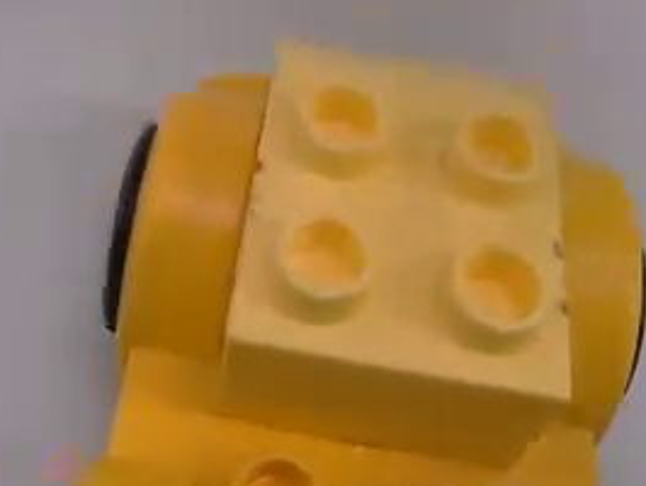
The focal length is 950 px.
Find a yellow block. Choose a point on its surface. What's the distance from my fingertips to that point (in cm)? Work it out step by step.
Where the fingertips would meet: at (261, 446), depth ≈ 9.5 cm
Yellow block: at (399, 321), depth ≈ 8.7 cm
Ahead = object depth - fingertip depth = 8.7 - 9.5 = -0.8 cm
Right of the fingertips ≈ 1.3 cm
Down from the fingertips ≈ -1.4 cm
Distance = sqrt(ahead^2 + right^2 + down^2) = sqrt((-0.8)^2 + 1.3^2 + (-1.4)^2) = 2.1 cm
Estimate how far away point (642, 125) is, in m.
0.155
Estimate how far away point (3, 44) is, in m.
0.152
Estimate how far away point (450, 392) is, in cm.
8.6
